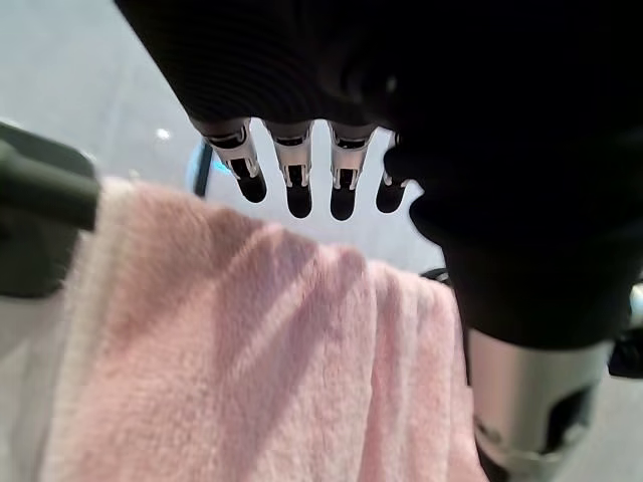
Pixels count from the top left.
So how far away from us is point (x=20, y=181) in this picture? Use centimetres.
12.4 cm
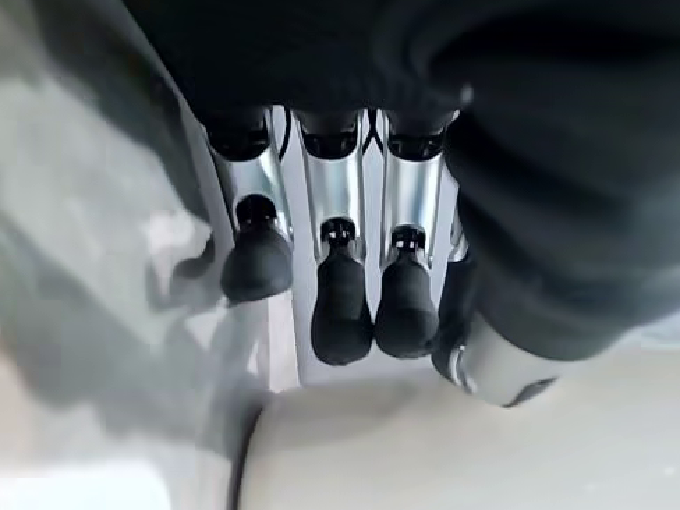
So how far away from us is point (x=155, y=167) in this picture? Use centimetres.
9.7 cm
